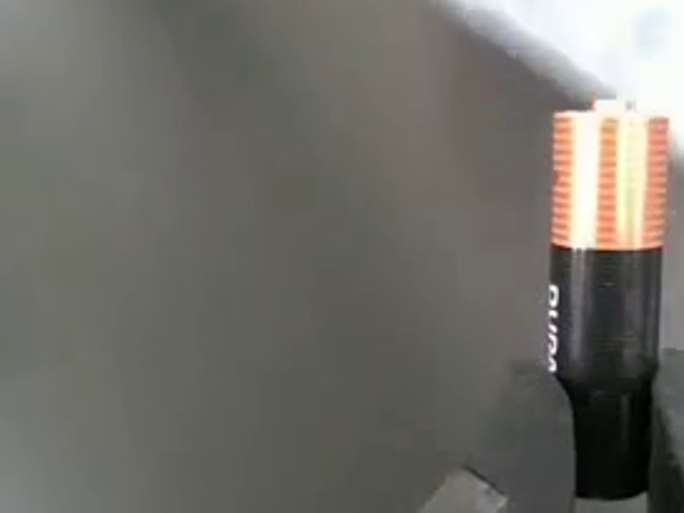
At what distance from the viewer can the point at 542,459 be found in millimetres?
76

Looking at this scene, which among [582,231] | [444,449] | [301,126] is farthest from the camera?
[301,126]

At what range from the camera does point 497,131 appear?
288 mm

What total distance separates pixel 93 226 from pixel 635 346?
0.268 m

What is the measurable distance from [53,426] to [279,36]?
169mm

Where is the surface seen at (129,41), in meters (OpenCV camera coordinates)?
(-0.087, -0.090, 0.361)

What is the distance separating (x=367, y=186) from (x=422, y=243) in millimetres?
32

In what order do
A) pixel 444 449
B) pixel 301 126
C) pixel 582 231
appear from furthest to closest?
pixel 301 126, pixel 444 449, pixel 582 231

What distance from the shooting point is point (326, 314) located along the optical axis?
0.934 feet

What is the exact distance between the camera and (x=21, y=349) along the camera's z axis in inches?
12.61

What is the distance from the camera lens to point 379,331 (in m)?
0.276

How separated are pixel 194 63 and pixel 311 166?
0.075 metres

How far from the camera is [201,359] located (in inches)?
11.59

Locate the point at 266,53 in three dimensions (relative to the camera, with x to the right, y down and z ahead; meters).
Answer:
(-0.028, -0.080, 0.335)

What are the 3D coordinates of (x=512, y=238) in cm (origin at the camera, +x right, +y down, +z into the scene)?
(5.8, -0.6, 27.2)

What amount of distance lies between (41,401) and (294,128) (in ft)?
0.437

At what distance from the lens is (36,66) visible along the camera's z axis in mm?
372

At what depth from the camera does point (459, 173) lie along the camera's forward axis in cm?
28.7

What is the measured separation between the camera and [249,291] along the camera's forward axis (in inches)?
11.73

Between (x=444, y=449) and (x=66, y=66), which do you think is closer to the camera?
(x=444, y=449)

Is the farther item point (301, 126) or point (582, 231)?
point (301, 126)

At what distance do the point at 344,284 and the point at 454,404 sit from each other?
0.058 meters
